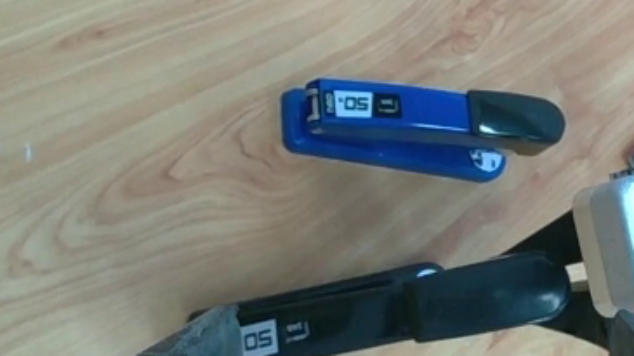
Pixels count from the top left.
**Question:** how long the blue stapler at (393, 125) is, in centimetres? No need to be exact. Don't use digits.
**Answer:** Fifteen centimetres

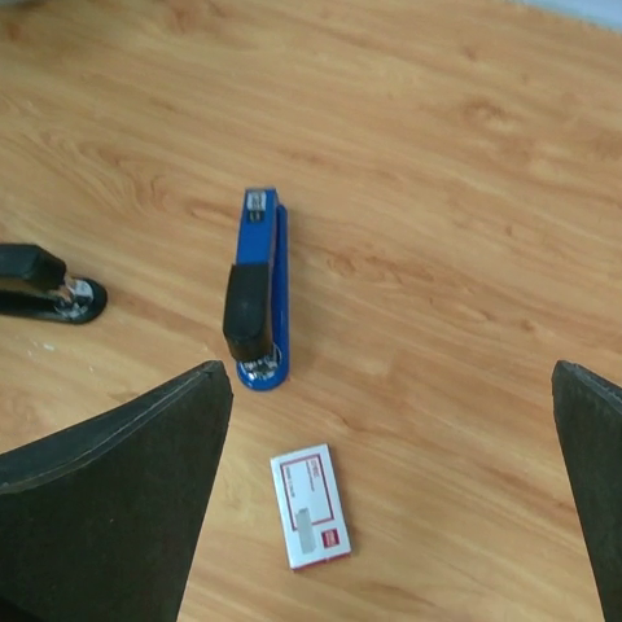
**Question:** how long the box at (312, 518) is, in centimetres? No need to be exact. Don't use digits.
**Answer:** Seven centimetres

